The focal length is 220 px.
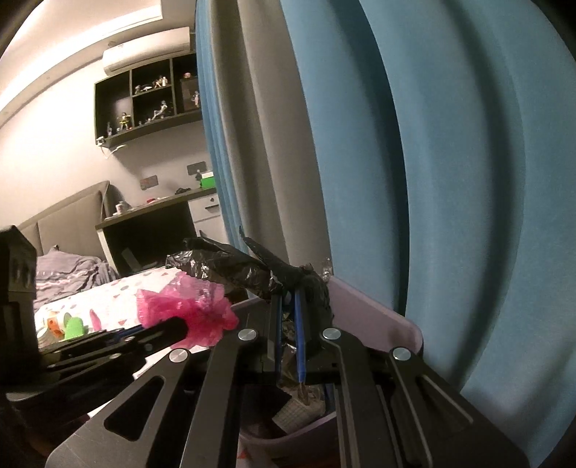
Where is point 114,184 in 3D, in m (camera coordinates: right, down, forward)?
(-1.529, -0.445, 1.514)

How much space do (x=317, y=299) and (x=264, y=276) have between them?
0.033 m

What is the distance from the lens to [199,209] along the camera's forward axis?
137.9cm

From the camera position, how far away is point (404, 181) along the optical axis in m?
0.223

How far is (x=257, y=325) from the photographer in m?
0.092

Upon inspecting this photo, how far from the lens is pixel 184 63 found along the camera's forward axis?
1318mm

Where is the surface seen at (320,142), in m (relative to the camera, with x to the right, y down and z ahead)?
(0.045, -0.125, 0.290)

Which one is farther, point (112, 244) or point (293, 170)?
point (112, 244)

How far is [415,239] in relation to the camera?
8.35 inches

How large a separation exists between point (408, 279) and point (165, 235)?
64.86 inches

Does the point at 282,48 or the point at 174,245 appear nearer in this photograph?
the point at 282,48

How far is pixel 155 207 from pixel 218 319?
138.2 centimetres

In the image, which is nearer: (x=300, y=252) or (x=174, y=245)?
(x=300, y=252)

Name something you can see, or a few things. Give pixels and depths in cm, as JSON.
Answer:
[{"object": "crumpled black plastic bag", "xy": [238, 270], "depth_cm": 12.6}, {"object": "pink bag", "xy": [187, 308], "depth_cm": 15.4}]

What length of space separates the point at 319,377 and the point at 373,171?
22.3cm

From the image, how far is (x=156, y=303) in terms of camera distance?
144 millimetres

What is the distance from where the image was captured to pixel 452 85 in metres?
0.105

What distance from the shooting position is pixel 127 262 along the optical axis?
4.558ft
